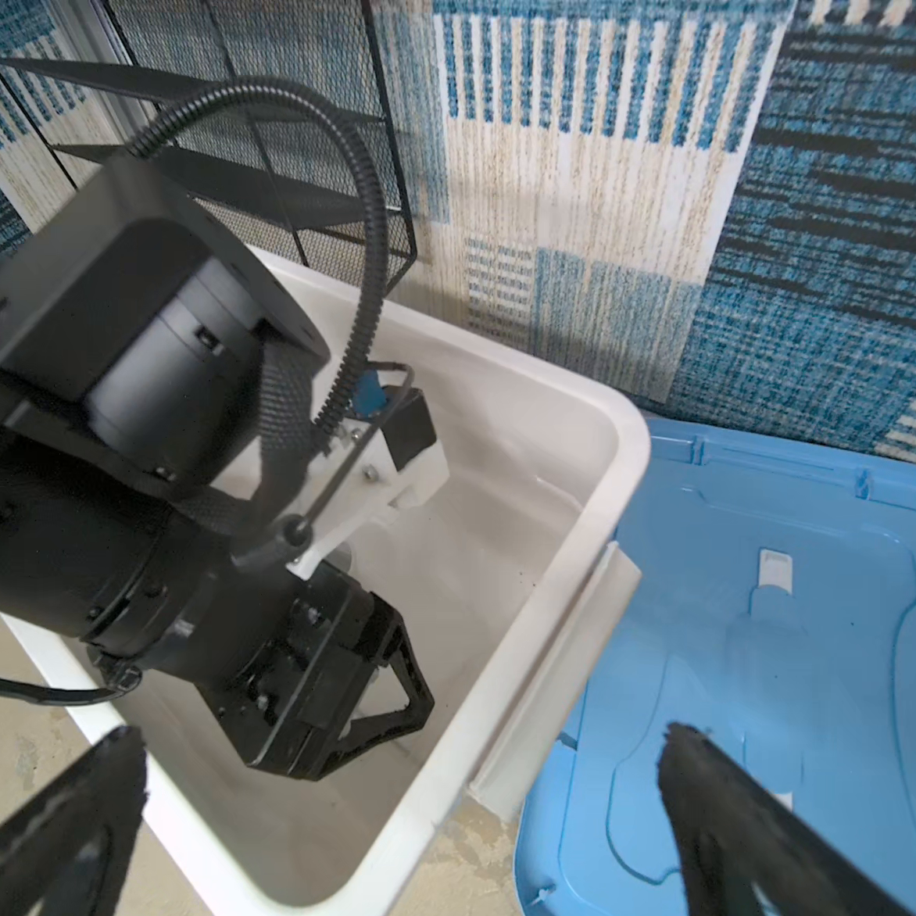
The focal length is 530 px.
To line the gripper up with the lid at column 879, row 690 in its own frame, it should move 10.9 inches right and 6.2 inches down.
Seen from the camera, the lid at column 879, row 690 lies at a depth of 11.9 inches.
